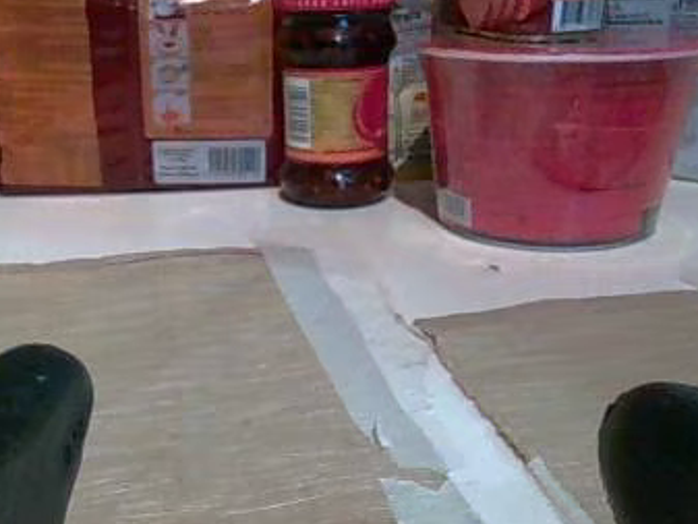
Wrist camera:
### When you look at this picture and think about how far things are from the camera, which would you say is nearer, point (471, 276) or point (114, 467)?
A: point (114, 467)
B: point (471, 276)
A: point (114, 467)

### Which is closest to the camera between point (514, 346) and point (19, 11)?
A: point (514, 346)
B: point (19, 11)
A: point (514, 346)

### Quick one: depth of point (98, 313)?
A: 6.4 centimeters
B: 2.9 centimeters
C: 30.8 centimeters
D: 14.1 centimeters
C: 30.8 centimeters

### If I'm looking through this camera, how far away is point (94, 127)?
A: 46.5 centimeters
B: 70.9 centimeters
A: 46.5 centimeters

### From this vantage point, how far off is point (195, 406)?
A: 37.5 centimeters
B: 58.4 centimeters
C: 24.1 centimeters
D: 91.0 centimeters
C: 24.1 centimeters

